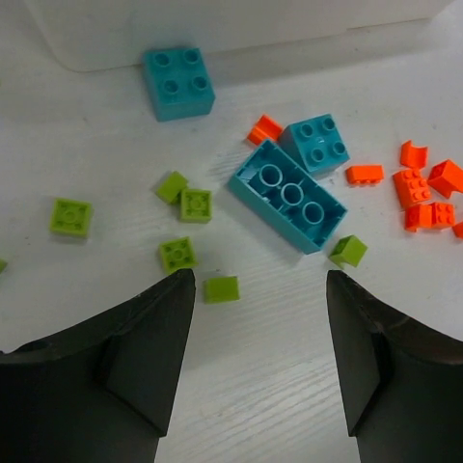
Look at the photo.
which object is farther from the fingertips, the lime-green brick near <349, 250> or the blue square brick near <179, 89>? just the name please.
blue square brick
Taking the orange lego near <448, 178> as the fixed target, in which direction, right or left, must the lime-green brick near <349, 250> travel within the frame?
right
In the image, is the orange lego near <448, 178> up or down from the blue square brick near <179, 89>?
down
